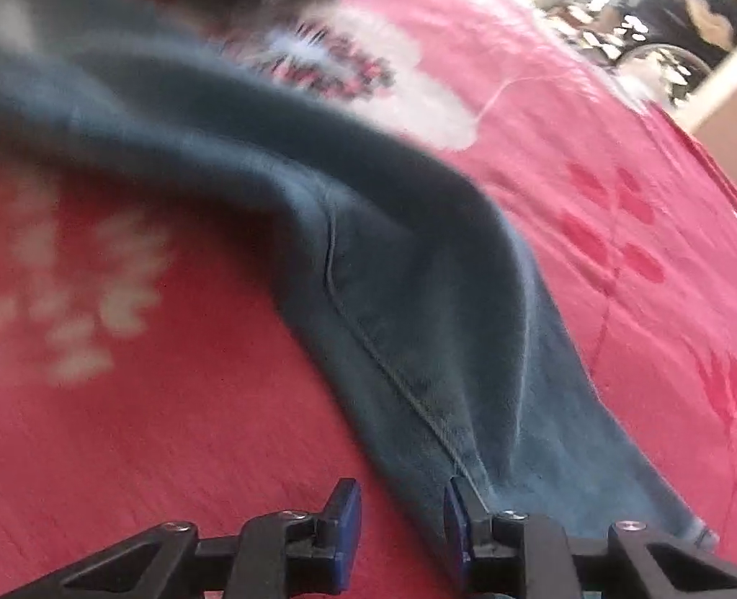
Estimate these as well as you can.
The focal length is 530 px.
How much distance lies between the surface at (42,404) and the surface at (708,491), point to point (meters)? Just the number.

0.331

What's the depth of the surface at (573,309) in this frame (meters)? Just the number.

0.289

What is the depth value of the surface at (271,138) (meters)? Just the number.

0.212

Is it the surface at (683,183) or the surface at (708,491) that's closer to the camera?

surface at (708,491)

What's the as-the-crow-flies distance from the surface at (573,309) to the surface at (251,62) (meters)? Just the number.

0.237

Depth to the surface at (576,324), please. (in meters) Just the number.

0.281

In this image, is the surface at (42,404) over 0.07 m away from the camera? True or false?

True

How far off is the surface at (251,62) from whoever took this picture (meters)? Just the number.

0.295

